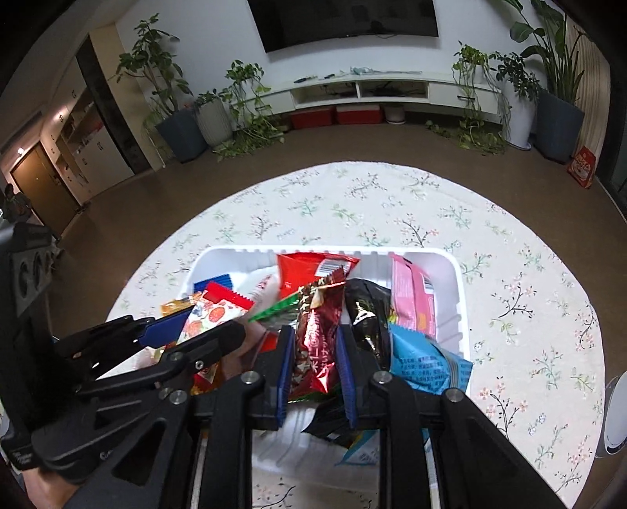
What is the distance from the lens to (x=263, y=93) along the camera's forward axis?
1.382m

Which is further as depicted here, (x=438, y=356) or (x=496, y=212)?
(x=496, y=212)

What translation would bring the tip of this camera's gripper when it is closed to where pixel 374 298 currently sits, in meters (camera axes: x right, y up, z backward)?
(0.040, 0.018, -0.033)

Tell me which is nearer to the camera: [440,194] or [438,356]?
[438,356]

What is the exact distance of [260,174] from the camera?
4.574 ft

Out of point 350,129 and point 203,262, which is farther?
point 350,129

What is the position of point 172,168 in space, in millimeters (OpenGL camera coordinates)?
(-1483, 1071, -2026)

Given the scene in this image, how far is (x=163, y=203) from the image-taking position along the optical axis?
156.9 cm

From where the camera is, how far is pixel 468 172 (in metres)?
0.991

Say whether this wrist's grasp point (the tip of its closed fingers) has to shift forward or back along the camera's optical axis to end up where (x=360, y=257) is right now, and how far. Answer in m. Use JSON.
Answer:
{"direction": "forward", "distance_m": 0.072}

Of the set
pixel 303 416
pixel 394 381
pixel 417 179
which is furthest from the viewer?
pixel 417 179

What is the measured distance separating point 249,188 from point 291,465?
0.372 m

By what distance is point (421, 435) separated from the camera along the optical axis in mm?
50

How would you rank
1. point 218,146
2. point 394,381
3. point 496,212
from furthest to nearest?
point 218,146 → point 496,212 → point 394,381

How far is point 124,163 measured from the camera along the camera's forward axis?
2060 mm

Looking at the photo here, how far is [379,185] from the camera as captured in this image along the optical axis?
0.297 metres

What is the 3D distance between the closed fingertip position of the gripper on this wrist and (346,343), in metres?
0.032

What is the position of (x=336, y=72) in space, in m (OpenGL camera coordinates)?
(0.165, 1.511, -1.356)

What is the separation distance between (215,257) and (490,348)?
277 millimetres

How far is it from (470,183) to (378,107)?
36.64 inches

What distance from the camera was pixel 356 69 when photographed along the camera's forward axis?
1260 millimetres

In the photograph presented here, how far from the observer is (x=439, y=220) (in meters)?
0.242

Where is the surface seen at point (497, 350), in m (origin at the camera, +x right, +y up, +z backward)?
(0.150, -0.065, -0.148)

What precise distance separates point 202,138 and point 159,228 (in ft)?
3.359

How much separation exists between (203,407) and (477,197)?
344 millimetres

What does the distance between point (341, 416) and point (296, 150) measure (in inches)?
65.38

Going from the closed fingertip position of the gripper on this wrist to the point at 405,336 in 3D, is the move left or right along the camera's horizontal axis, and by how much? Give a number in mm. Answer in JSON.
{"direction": "right", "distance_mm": 44}
